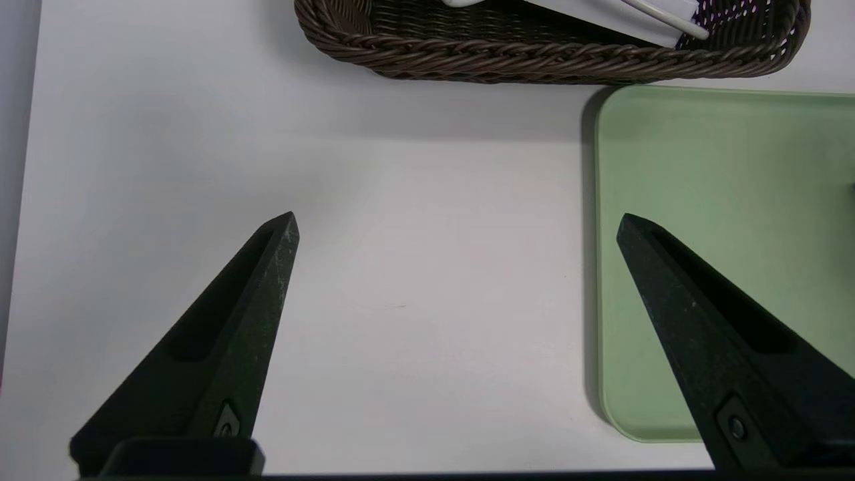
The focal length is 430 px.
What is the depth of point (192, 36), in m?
0.333
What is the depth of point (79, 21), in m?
0.330
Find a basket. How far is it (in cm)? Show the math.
Location: (467, 54)
Opposite edges: (311, 42), (801, 42)
Span in the image = 801 - 311 = 490 px
Real span ≈ 28.0 cm
Distance from the camera = focal length · real span / span in the image = 430 · 28.0 / 490 = 24.6 cm
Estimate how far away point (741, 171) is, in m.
0.342
